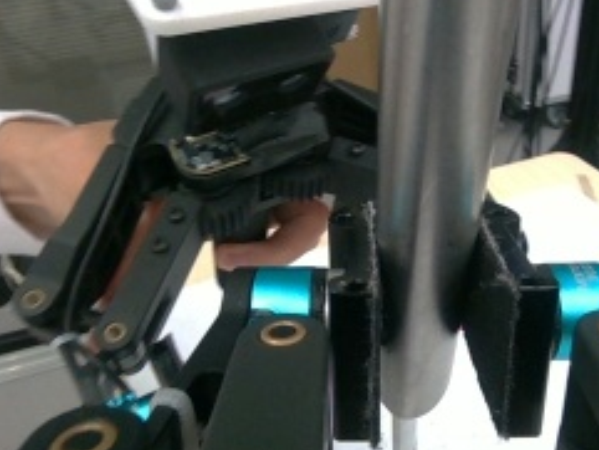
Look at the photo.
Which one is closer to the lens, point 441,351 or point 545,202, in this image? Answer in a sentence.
Comparing point 441,351 with point 545,202, the nearer to the camera is point 441,351.

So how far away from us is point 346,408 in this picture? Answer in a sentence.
Seen from the camera, point 346,408 lies at a depth of 0.087 meters.

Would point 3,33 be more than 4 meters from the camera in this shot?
no

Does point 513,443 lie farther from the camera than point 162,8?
yes

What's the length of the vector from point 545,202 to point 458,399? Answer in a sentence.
distance from point 545,202 to point 458,399 is roughly 0.298 meters

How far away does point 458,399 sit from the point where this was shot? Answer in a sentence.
Point 458,399 appears at a camera distance of 0.398 meters.

